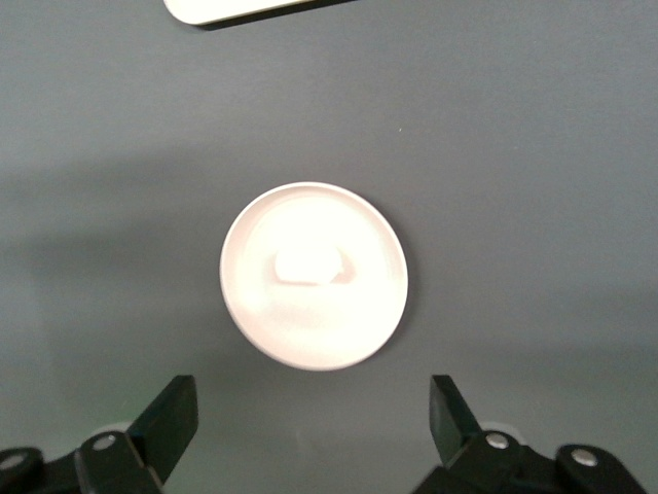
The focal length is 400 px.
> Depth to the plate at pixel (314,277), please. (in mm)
380 millimeters
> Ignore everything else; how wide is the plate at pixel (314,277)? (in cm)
19.3 centimeters
